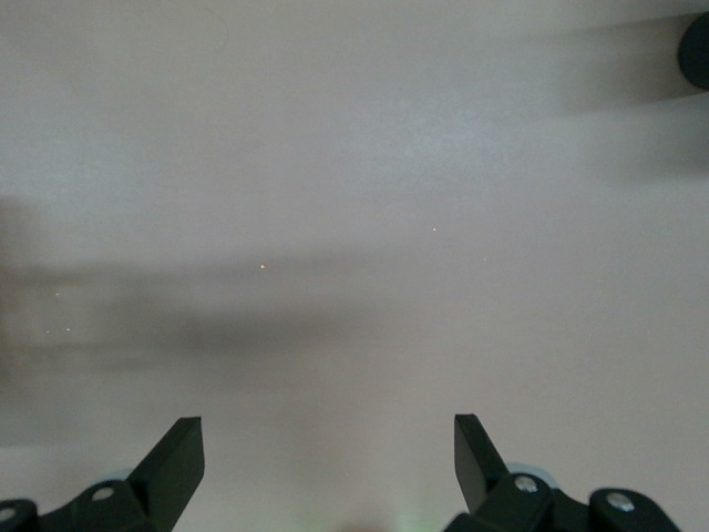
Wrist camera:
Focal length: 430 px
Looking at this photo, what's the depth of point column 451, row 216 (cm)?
Roughly 58.6cm

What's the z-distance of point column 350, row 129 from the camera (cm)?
Roughly 57.1cm

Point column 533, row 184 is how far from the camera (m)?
Roughly 0.574m

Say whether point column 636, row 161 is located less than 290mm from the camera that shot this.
No

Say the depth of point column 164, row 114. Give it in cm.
Roughly 57.7cm

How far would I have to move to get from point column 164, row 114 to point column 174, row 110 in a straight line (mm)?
Roughly 15mm

